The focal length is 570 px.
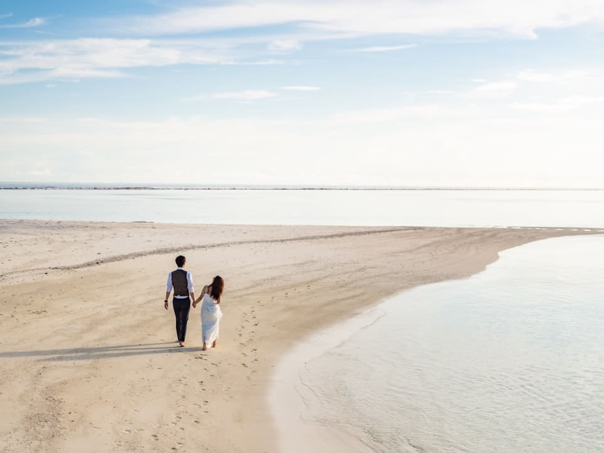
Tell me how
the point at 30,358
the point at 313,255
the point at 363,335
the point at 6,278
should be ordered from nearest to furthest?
the point at 30,358, the point at 363,335, the point at 6,278, the point at 313,255

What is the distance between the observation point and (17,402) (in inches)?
385

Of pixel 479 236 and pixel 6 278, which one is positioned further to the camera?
pixel 479 236

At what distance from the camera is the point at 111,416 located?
30.8 feet

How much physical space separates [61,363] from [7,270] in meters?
13.1

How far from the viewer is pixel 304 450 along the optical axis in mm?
8759

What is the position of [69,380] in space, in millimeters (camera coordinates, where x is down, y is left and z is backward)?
(2974, 4472, -10980)

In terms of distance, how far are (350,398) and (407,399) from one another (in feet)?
3.67

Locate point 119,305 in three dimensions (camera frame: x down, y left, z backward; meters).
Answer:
(2.45, 5.63, -17.62)

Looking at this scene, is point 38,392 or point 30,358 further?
point 30,358

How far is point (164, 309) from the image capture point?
56.8 feet

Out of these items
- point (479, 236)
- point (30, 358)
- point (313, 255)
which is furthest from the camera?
point (479, 236)

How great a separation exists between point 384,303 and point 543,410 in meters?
9.66

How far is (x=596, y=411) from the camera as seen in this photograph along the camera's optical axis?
1059 centimetres

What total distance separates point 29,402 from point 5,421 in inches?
32.4

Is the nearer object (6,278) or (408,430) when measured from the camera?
(408,430)

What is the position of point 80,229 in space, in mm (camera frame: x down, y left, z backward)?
(215, 16316, -41982)

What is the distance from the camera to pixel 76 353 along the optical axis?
1272 centimetres

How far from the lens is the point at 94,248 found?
30.4 m

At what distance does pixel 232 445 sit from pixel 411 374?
17.3ft

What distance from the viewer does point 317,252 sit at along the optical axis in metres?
31.2

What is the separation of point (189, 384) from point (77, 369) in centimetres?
250

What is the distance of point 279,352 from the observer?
1389 cm
